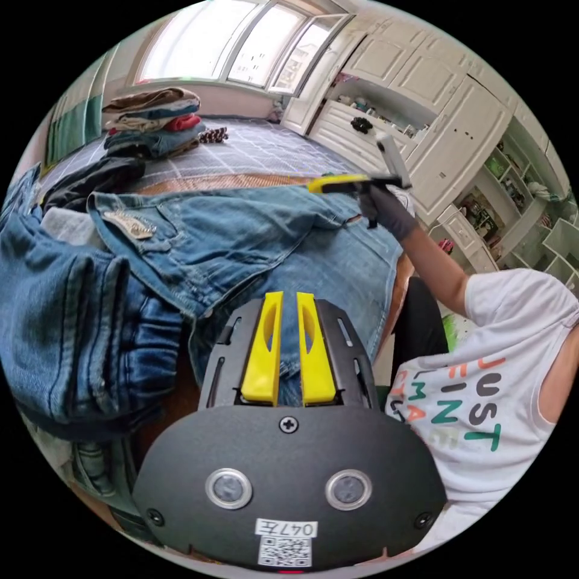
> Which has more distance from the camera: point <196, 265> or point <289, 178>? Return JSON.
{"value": "point <289, 178>"}
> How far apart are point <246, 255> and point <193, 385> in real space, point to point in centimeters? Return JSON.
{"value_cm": 29.9}
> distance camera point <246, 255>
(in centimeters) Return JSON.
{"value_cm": 39.1}
